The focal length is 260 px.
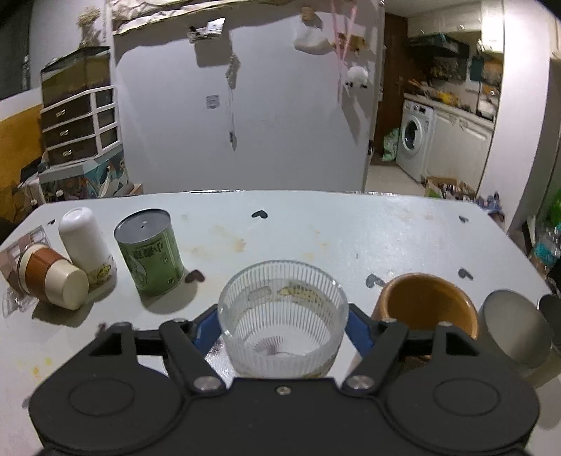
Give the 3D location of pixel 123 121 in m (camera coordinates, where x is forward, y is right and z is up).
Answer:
(0.892, -0.715, 0.538)

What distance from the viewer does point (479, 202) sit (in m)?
1.337

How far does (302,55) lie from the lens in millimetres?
782

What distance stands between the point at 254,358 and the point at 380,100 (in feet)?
10.631

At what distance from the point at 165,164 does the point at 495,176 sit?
191.4cm

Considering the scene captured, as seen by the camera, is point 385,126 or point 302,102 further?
point 385,126

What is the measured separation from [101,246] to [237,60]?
85.8 centimetres

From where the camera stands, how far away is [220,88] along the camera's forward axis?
857 millimetres

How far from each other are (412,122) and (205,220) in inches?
106.01

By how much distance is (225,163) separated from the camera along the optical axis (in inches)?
41.16

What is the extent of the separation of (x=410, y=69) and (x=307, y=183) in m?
2.568

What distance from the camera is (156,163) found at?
102.5 cm

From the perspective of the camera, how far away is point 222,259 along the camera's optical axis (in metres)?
0.338

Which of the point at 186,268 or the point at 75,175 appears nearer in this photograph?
the point at 186,268

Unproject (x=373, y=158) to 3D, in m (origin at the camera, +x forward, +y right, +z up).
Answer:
(2.952, 1.075, 1.045)

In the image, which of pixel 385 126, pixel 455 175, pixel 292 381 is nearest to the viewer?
pixel 292 381

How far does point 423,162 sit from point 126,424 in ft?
8.807

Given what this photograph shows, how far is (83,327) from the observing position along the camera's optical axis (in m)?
0.229

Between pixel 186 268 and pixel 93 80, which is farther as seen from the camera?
pixel 93 80

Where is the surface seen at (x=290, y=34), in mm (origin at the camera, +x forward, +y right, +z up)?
(728, 16, 765)

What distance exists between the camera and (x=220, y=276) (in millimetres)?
312

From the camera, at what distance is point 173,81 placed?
2.683ft

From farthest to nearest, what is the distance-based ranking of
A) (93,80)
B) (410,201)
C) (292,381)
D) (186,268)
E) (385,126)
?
(385,126) > (93,80) > (410,201) > (186,268) > (292,381)
